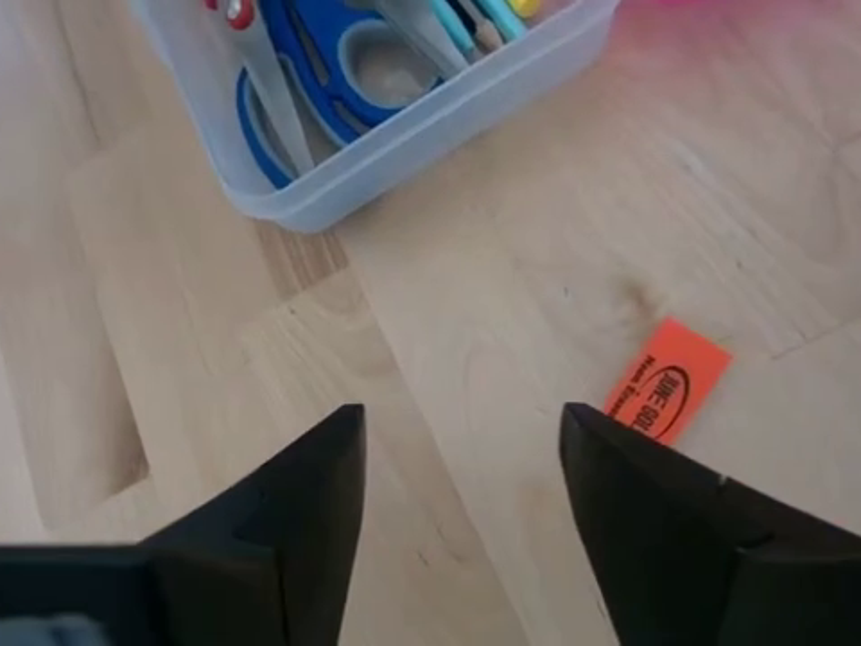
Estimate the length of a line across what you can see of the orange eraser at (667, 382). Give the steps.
True span ≈ 2.0 cm
Edges: (635, 361), (700, 405)
Apparent span = √((700 - 635)² + (405 - 361)²) = 78 px
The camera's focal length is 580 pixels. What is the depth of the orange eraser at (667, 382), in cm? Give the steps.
Depth = focal length · true span / apparent span = 580 · 2.0 / 78 = 14.9 cm
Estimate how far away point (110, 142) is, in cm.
23.2
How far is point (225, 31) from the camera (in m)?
0.210
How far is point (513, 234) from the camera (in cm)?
18.1
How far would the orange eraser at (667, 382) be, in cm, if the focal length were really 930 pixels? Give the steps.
Depth = focal length · true span / apparent span = 930 · 2.0 / 78 = 23.8 cm
